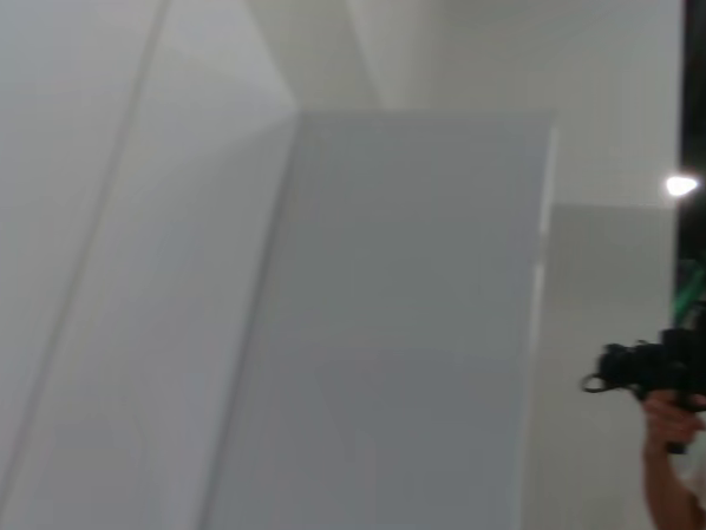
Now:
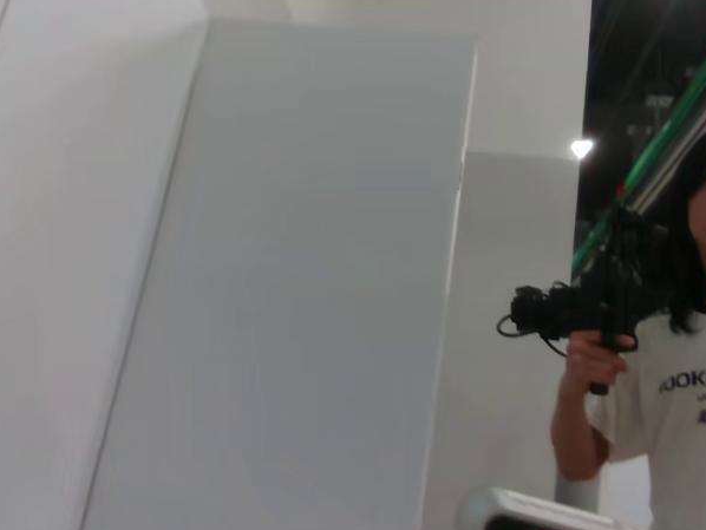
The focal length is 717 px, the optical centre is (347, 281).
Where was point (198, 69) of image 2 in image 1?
[288, 158]
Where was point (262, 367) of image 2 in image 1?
[352, 440]
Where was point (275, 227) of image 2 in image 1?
[361, 304]
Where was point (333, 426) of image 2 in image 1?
[421, 499]
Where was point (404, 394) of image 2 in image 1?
[491, 468]
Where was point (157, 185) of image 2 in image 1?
[252, 269]
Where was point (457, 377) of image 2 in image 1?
[554, 433]
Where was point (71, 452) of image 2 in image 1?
[178, 524]
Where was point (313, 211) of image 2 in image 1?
[396, 288]
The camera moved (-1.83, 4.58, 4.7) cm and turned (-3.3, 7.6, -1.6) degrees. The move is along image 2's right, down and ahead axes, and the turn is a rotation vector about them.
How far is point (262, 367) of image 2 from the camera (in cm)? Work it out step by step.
In image 1: (352, 440)
Lens distortion: small
Without the rotation = (352, 440) rotated by (3.3, -7.6, 1.6) degrees = (253, 397)
Parallax in y = 397 - 367 = 30 px
Pixels from centre = 397 - 281 = 116 px
Depth = (focal length · move down - pixels from centre · move ahead) / parallax = (717 · 4.58 - 116 · 4.7) / 30 = (3283.86 - 545.2) / 30 = 2738.66 / 30 = 91.3 cm
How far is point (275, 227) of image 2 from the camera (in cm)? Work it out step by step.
In image 1: (361, 304)
Lens distortion: small
Without the rotation = (361, 304) rotated by (3.3, -7.6, 1.6) degrees = (265, 262)
Parallax in y = 262 - 227 = 35 px
Pixels from centre = 262 - 281 = -19 px
Depth = (focal length · move down - pixels from centre · move ahead) / parallax = (717 · 4.58 - (-19) · 4.7) / 35 = (3283.86 - (-89.3)) / 35 = 3373.16 / 35 = 96.4 cm
